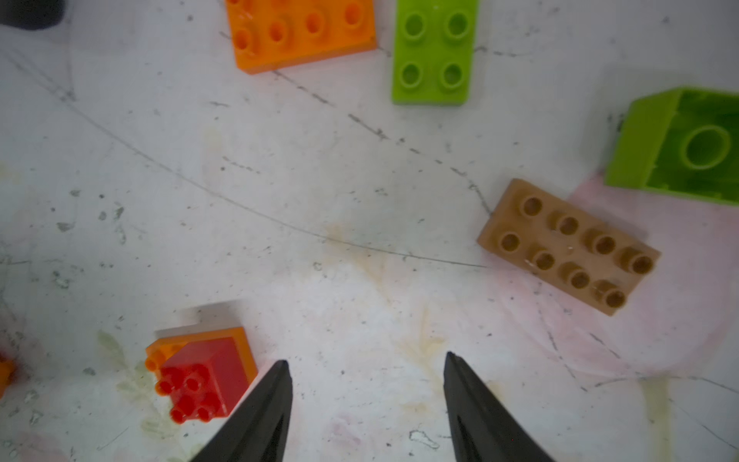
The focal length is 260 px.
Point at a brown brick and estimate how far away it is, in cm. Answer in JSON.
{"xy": [568, 245], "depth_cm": 11.2}
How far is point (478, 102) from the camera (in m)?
0.114
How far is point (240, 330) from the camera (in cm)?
15.4
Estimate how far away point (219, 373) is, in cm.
13.4
